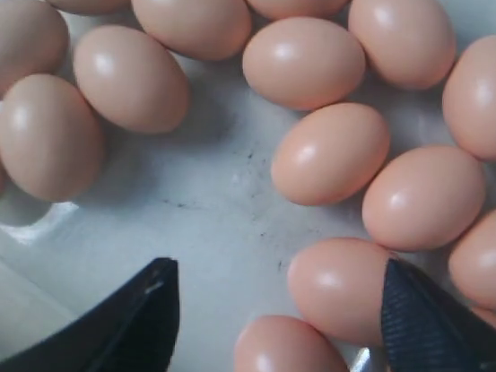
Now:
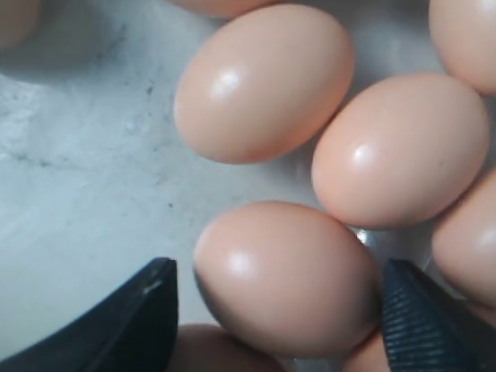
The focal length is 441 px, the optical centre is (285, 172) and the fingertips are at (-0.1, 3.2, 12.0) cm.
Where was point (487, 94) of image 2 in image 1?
[483, 159]
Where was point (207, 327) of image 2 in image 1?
[294, 319]
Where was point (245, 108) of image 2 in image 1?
[318, 169]
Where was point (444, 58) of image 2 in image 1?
[453, 135]
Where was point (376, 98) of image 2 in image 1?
[405, 162]
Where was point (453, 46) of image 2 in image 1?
[458, 128]
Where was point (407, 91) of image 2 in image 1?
[426, 158]
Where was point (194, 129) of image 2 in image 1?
[285, 182]
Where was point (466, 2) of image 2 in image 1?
[466, 99]
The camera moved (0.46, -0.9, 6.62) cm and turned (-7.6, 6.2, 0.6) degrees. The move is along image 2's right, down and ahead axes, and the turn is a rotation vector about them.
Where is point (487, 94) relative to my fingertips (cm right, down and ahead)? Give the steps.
Same point in image 1: (483, 159)
Lens distortion: small
With the camera's turn undone = (483, 159) rotated by (7.6, -6.2, -0.6) degrees = (430, 100)
Shift in x = 430 - 487 = -57 px
Pixels from centre = 430 - 285 = 145 px
Depth = (focal length * move right - pixels from centre * move ahead) / shift = (441 * 0.46 - 145 * 6.62) / (-57) = (202.86 - 959.9) / (-57) = -757.04 / (-57) = 13.3 cm
Right of the camera = (x - centre x) * depth / focal length = (487 - 285) * 13.3 / 441 = 6.1 cm
Down from the camera = (y - centre y) * depth / focal length = (94 - 172) * 13.3 / 441 = -2.4 cm
Offset = (right, down, depth) - fingertips = (6.1, -2.4, 13.3) - (-0.1, 3.2, 12.0) = (6.2, -5.6, 1.3) cm
If I closed now, would that point be between the fingertips? no
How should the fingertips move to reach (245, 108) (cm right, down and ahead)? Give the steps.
Same point in image 1: (318, 169)
Lens distortion: small
With the camera's turn undone = (318, 169) rotated by (7.6, -6.2, -0.6) degrees = (270, 110)
Shift in x = 270 - 245 = 25 px
Pixels from centre = 270 - 285 = -15 px
Depth = (focal length * move right - pixels from centre * move ahead) / shift = (441 * 0.46 - (-15) * 6.62) / 25 = (202.86 - (-99.3)) / 25 = 302.16 / 25 = 12.1 cm
Right of the camera = (x - centre x) * depth / focal length = (245 - 285) * 12.1 / 441 = -1.1 cm
Down from the camera = (y - centre y) * depth / focal length = (108 - 172) * 12.1 / 441 = -1.8 cm
Offset = (right, down, depth) - fingertips = (-1.1, -1.8, 12.1) - (-0.1, 3.2, 12.0) = (-1.0, -5.0, 0.1) cm
If I closed now, would that point be between the fingertips? no
